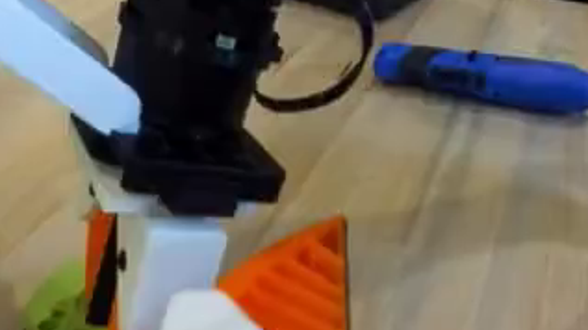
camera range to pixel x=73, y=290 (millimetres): 374
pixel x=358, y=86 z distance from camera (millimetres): 643
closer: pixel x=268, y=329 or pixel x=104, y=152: pixel x=268, y=329
